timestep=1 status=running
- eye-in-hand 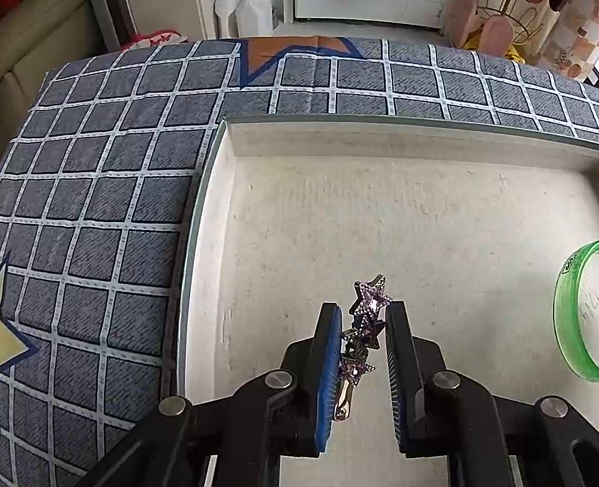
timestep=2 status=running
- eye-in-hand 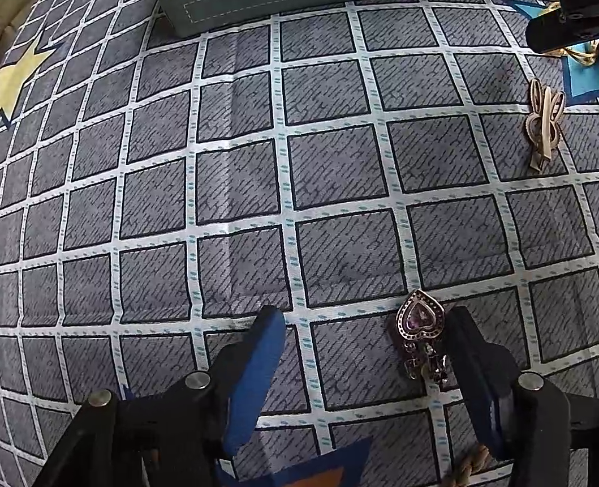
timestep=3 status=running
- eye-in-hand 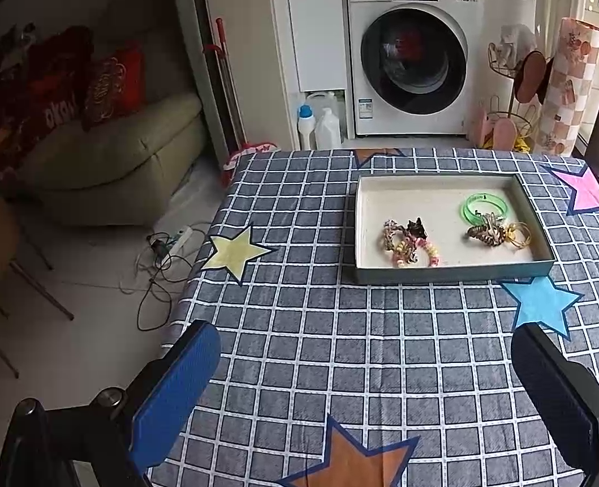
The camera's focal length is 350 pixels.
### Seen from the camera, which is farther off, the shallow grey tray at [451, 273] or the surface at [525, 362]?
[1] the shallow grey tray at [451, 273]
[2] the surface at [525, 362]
[1] the shallow grey tray at [451, 273]

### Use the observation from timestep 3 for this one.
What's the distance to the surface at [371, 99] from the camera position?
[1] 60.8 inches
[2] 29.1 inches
[1] 60.8 inches

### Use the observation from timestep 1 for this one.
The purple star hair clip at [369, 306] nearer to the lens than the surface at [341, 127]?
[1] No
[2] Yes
[2] Yes

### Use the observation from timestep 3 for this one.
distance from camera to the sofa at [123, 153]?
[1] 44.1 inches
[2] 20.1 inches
[1] 44.1 inches

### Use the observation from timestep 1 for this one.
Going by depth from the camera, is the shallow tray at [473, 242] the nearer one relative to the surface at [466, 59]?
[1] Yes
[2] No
[1] Yes

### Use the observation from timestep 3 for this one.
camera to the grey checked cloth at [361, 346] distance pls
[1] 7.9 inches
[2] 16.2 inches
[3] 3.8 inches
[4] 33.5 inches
[2] 16.2 inches

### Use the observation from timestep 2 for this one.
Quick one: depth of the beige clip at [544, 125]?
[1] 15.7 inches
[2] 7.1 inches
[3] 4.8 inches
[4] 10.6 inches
[3] 4.8 inches

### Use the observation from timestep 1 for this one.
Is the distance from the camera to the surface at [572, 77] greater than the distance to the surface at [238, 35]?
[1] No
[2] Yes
[1] No

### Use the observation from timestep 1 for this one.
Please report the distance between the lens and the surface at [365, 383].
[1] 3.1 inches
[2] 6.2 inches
[2] 6.2 inches

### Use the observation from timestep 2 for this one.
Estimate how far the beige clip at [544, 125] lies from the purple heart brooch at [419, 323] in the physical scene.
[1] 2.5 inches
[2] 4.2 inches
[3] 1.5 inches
[2] 4.2 inches

